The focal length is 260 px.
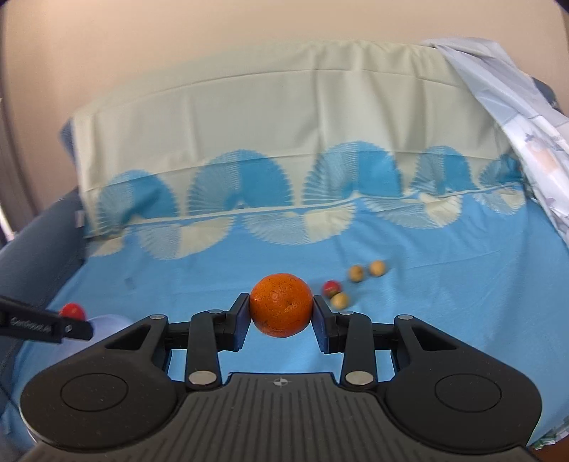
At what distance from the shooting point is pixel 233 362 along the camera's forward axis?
33.0 centimetres

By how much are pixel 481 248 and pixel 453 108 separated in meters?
0.43

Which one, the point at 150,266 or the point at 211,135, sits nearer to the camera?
the point at 150,266

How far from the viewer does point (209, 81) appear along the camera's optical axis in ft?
1.81

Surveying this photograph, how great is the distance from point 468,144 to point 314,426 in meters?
0.86

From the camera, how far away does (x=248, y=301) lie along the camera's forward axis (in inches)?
5.12

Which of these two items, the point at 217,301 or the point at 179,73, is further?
the point at 179,73

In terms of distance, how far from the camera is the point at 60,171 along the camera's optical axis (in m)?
0.76

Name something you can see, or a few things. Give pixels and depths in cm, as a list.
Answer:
- round matte orange tangerine (280, 304): 12.5 cm

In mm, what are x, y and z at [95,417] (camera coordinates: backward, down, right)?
(-35, 37, -38)

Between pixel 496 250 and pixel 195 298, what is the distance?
1.989 ft

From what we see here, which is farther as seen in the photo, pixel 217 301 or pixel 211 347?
pixel 217 301

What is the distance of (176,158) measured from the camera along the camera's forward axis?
0.61m

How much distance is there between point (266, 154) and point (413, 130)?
0.39 m

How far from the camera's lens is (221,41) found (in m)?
0.58

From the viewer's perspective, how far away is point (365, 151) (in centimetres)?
61.1

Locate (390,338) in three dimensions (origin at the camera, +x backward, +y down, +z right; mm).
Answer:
(-87, 36, 40)

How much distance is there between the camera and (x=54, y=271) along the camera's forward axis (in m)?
0.48
